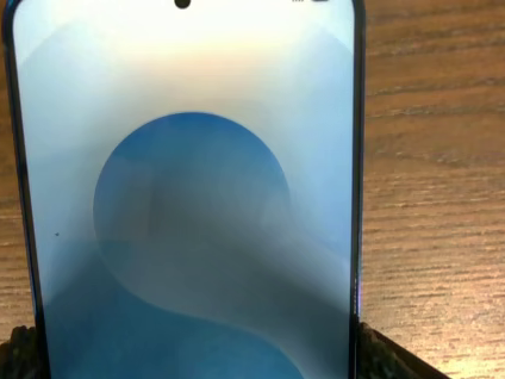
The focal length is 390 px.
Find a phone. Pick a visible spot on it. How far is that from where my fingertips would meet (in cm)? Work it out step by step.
Where the fingertips would meet: pixel (200, 352), depth ≈ 9.5 cm
Phone: pixel (186, 99), depth ≈ 8.1 cm
Forward = object depth − fingertip depth = 8.1 − 9.5 = -1.4 cm
Right of the fingertips ≈ -0.3 cm
Down from the fingertips ≈ -5.8 cm
Distance = √(forward² + right² + down²) = √((-1.4)² + (-0.3)² + (-5.8)²) = 6.0 cm
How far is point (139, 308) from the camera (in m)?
0.086
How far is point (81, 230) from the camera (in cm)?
8.3
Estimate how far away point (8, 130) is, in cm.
9.0
